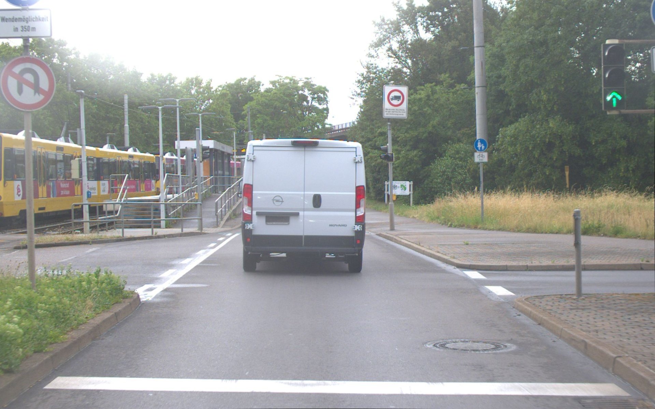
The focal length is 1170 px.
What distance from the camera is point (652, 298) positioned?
45.6 ft

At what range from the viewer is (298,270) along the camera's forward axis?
18635 millimetres

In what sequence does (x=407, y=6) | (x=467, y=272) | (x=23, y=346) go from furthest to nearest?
(x=407, y=6) > (x=467, y=272) > (x=23, y=346)

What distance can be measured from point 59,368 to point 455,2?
59538 mm

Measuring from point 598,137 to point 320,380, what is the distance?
43.5m

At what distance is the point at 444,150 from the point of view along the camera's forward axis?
58399 millimetres

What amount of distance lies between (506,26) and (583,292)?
4469 centimetres

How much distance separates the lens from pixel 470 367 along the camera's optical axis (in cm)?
943

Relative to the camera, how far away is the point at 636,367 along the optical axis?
29.7ft

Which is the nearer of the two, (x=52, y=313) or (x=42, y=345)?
(x=42, y=345)

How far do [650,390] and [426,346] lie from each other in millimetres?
2535

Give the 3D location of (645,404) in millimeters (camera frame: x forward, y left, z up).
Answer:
(8054, -2208, -1395)

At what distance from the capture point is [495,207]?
121ft

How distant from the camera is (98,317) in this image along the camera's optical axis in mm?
11248

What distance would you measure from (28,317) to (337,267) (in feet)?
34.6

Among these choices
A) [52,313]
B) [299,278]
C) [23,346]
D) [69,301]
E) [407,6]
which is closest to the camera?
[23,346]

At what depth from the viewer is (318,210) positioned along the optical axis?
18.3 m

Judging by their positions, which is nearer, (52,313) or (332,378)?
(332,378)

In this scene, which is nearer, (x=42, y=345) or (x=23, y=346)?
(x=23, y=346)

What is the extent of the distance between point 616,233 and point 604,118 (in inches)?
798

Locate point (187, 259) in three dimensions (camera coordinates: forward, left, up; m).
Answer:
(20.76, 2.45, -1.04)

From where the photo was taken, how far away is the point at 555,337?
11.2 m

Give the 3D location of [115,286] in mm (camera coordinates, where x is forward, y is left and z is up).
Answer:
(13029, 2343, -954)
